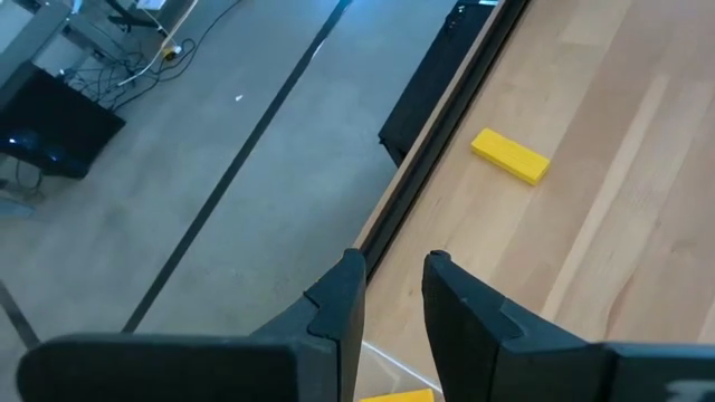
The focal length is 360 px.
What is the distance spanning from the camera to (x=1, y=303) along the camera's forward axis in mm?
1928

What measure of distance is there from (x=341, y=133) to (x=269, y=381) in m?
1.536

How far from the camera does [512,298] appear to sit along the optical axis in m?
0.308

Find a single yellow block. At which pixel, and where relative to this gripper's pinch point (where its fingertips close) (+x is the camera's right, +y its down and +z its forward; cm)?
(509, 156), offset (13.3, -6.5, 23.8)

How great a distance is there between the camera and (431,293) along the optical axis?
90mm

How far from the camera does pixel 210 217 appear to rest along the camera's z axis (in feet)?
5.287

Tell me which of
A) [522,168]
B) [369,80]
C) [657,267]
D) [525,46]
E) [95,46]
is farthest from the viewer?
[95,46]

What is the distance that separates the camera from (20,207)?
2.170 metres

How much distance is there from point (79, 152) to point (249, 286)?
1568 mm

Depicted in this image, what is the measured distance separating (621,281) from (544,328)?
285 mm

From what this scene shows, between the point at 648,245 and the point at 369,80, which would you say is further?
the point at 369,80

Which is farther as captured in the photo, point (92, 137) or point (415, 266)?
point (92, 137)

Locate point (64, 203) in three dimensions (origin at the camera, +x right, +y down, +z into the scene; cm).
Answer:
(-173.9, -0.7, 209.8)

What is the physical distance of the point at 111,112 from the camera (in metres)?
2.216

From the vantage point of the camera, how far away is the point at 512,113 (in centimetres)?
37.6

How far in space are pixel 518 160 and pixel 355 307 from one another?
31.3 cm

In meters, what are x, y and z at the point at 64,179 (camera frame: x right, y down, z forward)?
(-1.840, -0.160, 2.219)

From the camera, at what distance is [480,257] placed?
0.331m
